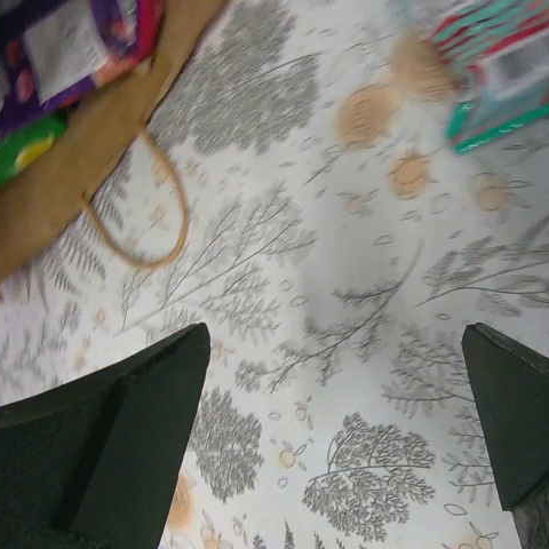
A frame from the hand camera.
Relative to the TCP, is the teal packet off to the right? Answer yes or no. yes
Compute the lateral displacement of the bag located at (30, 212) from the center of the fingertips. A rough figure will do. left: 0.24 metres
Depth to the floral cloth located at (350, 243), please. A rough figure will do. about 0.22 metres
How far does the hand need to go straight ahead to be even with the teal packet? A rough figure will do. about 0.08 metres
